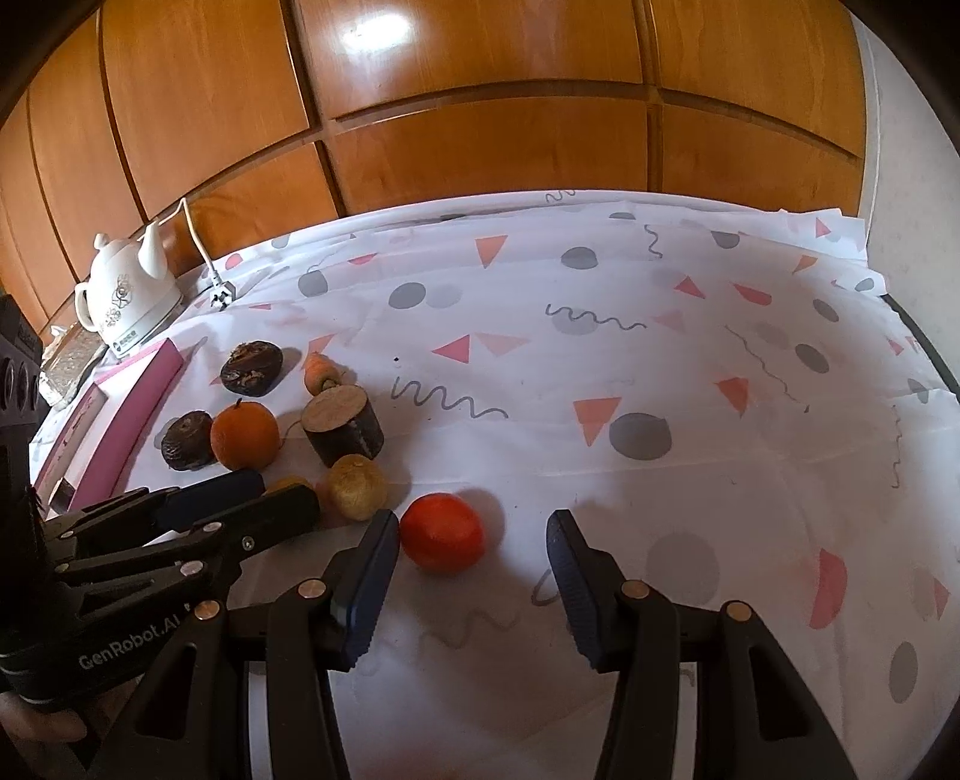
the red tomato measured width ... 3 cm
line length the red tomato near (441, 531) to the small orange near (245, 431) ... 11 cm
